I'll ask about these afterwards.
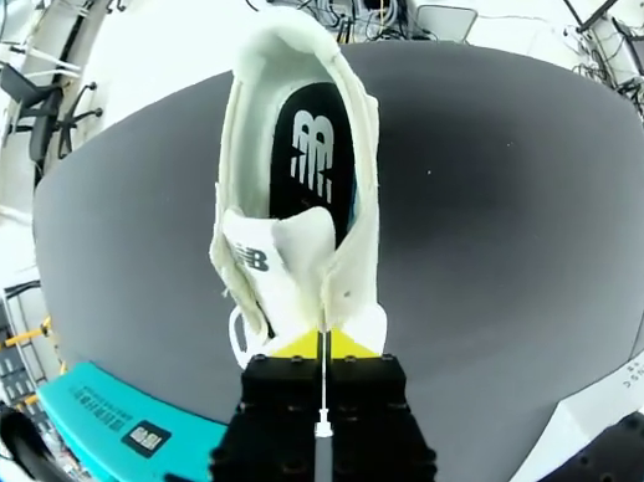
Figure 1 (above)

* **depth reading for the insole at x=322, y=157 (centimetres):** 15.6
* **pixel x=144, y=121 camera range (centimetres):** 23.4
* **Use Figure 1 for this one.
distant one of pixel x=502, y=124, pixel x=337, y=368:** pixel x=502, y=124
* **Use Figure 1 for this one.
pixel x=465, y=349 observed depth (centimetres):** 19.8
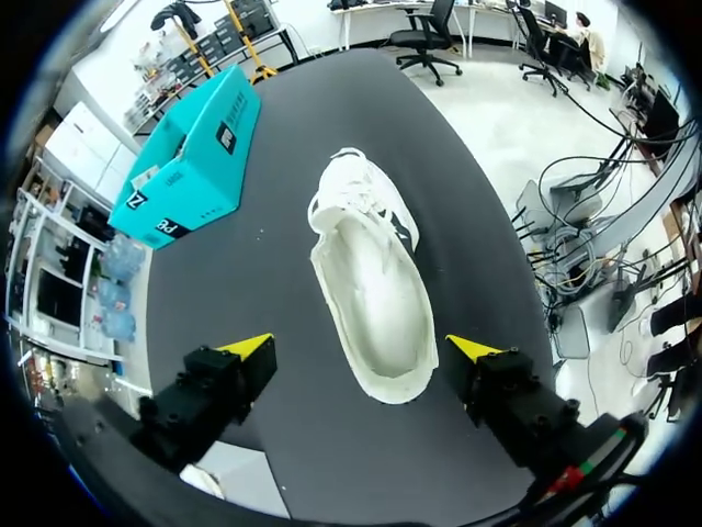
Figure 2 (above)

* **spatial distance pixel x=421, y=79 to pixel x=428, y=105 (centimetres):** 188.7
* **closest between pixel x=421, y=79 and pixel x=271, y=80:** pixel x=271, y=80
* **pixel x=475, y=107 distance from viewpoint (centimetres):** 137.2
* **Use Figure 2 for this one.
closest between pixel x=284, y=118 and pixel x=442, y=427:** pixel x=442, y=427
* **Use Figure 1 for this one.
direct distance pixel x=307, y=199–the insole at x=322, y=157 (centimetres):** 2.8
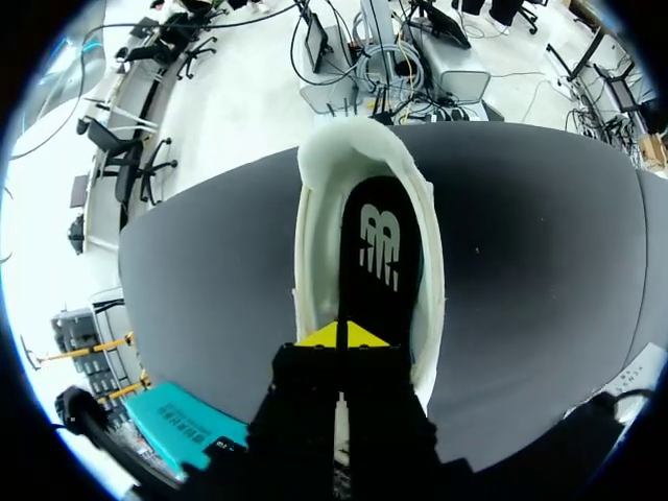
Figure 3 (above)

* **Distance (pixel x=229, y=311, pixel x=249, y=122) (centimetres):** 133.7
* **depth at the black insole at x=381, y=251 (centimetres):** 14.2
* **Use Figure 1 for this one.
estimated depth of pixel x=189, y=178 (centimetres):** 22.7
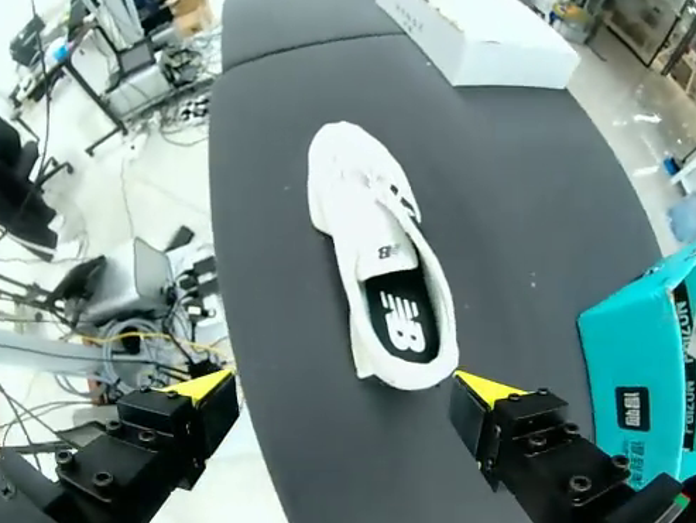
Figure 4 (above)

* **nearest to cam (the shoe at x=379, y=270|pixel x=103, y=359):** shoe at x=379, y=270
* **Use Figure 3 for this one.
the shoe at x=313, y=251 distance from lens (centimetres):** 12.8
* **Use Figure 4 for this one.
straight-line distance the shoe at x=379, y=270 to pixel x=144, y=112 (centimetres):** 196.0
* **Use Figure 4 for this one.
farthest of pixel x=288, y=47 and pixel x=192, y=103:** pixel x=192, y=103
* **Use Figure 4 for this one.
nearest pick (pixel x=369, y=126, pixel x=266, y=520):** pixel x=369, y=126
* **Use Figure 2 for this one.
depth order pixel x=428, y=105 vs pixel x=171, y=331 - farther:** pixel x=428, y=105
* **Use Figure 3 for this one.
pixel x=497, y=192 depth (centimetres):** 15.9
